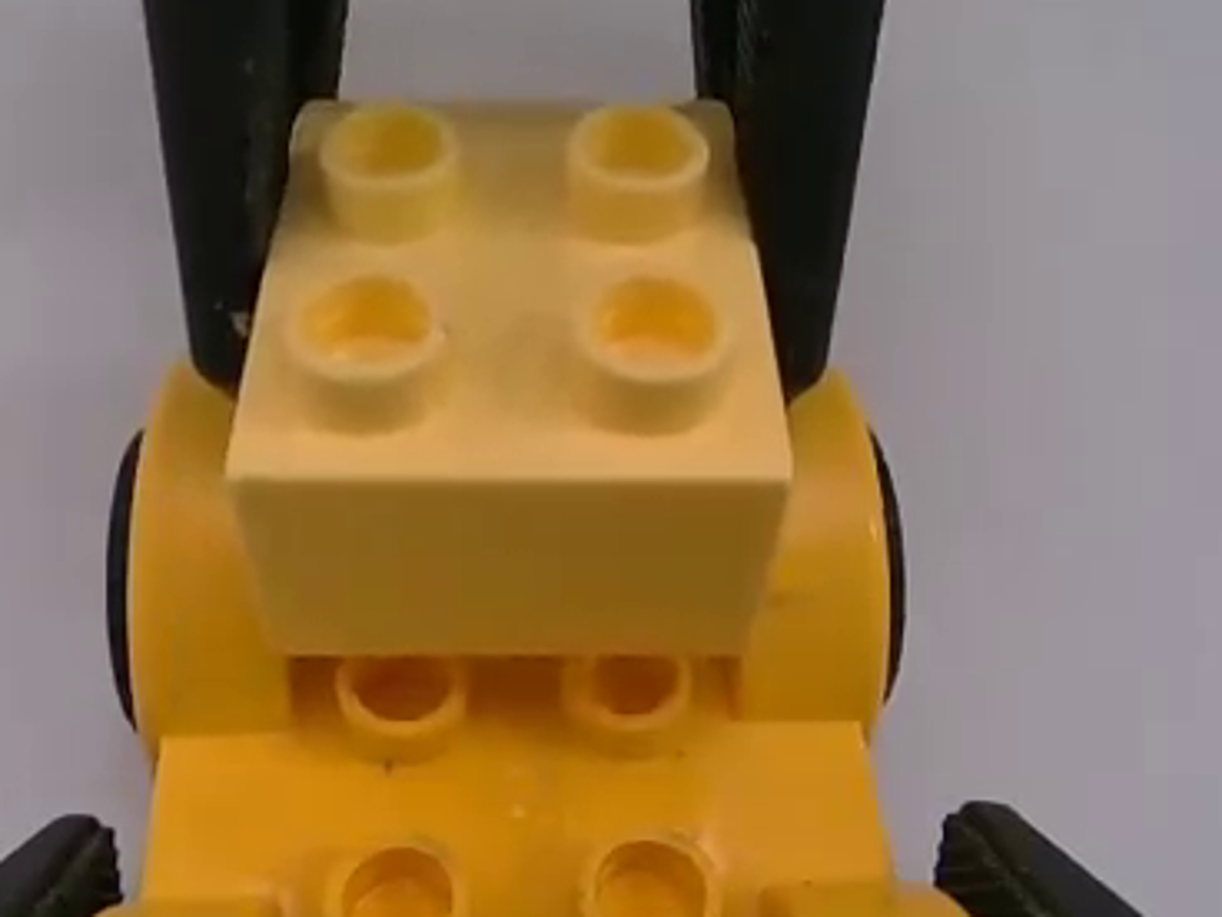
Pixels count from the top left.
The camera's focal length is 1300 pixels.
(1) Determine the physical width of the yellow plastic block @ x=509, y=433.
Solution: roughly 3.3 cm
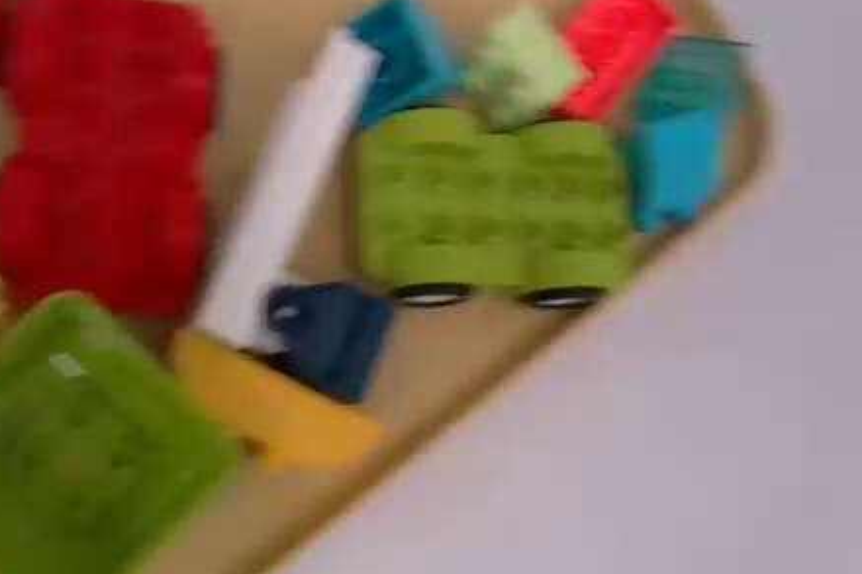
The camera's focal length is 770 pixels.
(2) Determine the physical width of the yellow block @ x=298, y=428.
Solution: roughly 1.9 cm
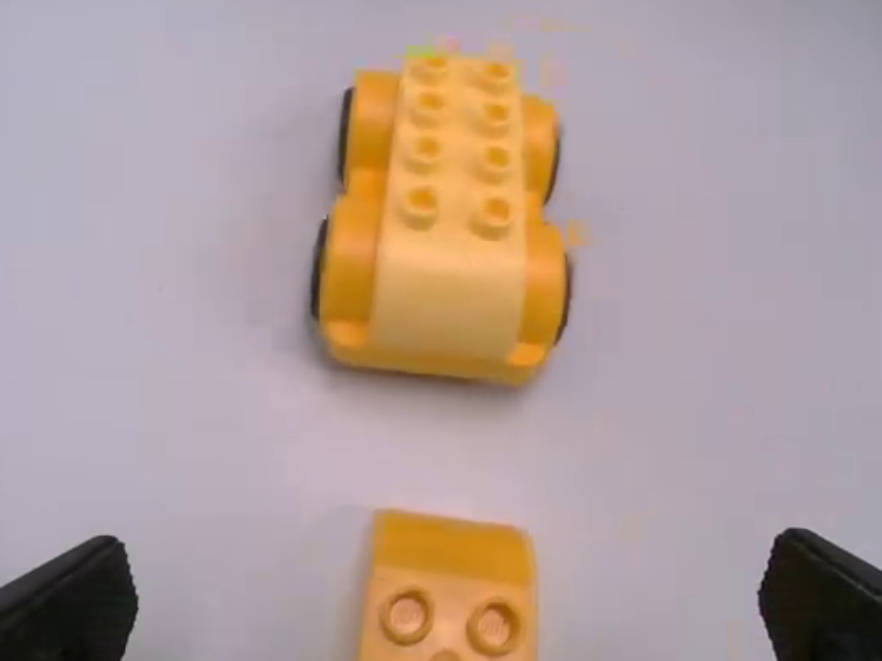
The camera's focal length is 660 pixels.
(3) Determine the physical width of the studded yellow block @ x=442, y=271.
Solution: roughly 5.2 cm
